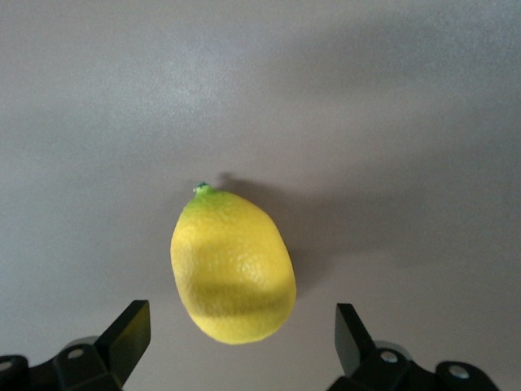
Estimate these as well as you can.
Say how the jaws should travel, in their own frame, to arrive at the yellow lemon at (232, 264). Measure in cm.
0.4 cm to the left, 3.3 cm up, 1.3 cm back.
